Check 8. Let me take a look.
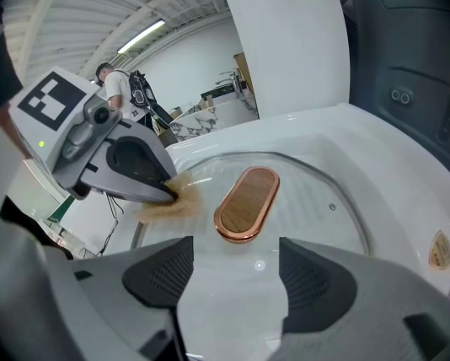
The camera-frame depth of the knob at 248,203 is 9.6 cm.
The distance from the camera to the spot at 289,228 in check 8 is 15.1 cm.
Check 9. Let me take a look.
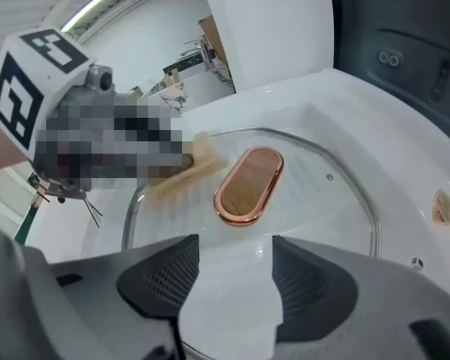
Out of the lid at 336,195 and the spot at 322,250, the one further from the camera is the lid at 336,195.
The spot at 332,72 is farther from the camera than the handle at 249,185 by 9.9 cm.
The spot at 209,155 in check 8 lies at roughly 26.7 cm from the camera.
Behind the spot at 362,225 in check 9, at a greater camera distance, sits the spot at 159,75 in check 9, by 281.3 cm.
